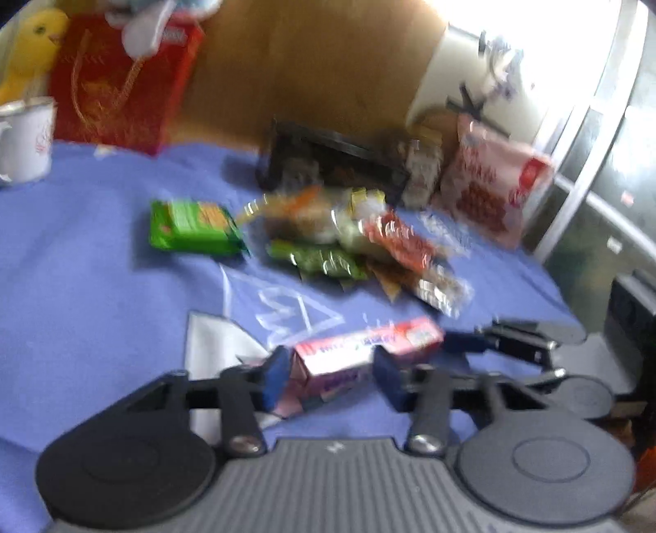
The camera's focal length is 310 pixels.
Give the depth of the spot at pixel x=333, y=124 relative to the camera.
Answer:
51.3 centimeters.
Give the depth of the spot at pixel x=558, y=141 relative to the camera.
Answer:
61.3 centimeters.
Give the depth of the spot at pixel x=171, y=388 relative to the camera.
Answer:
8.3 centimeters.
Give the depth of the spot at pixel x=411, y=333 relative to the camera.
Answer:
20.7 centimeters.
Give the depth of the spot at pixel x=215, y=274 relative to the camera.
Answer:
20.6 centimeters.
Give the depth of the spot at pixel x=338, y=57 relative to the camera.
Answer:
42.5 centimeters.
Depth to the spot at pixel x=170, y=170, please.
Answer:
31.5 centimeters.
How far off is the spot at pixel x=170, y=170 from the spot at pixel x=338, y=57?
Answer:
34.3 centimeters.
